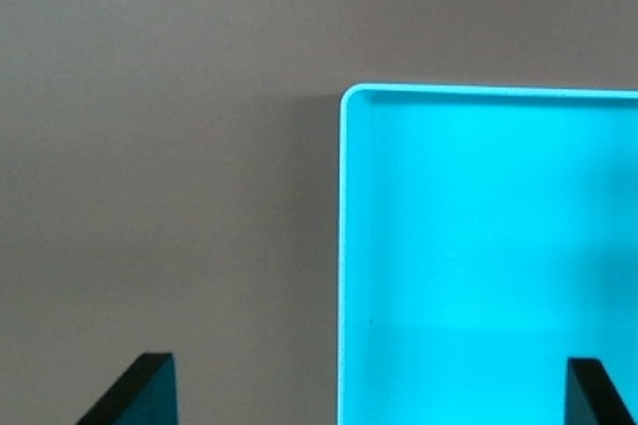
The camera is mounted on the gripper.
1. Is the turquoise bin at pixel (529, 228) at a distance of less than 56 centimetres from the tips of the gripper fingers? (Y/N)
Y
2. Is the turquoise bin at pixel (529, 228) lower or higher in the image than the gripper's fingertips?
higher
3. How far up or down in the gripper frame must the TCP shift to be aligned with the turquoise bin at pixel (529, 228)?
down 6.0 centimetres
